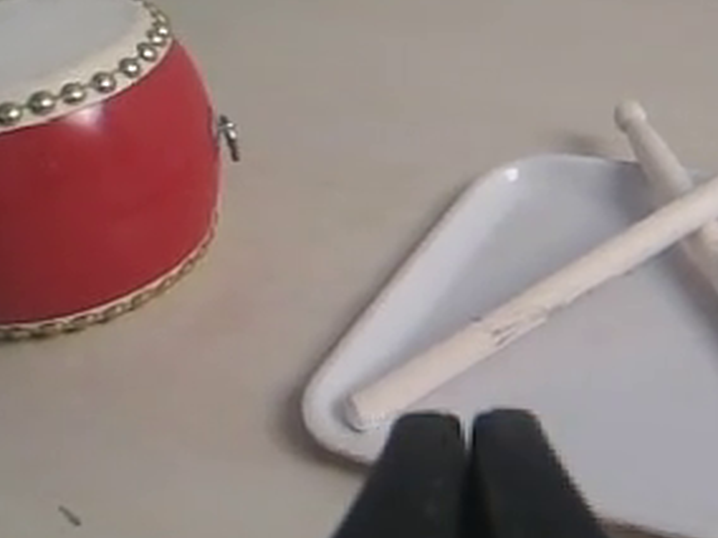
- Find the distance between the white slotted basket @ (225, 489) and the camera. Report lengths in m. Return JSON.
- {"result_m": null}
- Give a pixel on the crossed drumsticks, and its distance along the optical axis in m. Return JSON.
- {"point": [592, 269], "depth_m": 0.46}
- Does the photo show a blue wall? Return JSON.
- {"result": false}
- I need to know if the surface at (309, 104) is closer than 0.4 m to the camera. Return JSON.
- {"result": false}
